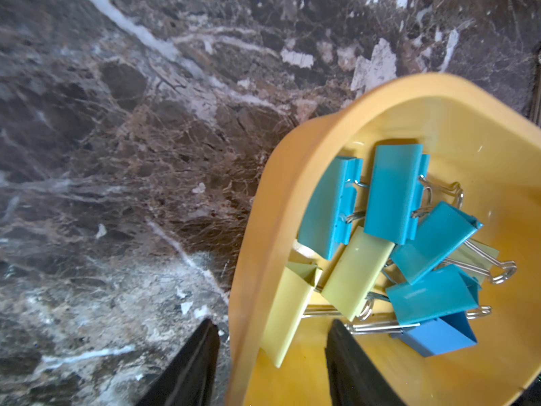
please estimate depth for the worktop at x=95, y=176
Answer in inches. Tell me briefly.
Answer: Estimated at 4.0 in.
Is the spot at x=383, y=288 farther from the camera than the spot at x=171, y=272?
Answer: Yes
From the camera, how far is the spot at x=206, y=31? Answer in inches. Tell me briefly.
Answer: Maybe 3.9 in.
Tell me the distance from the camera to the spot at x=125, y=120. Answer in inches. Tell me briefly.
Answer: Roughly 3.9 in.
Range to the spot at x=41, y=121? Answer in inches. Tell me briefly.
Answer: About 3.6 in.
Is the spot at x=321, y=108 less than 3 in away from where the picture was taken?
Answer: No
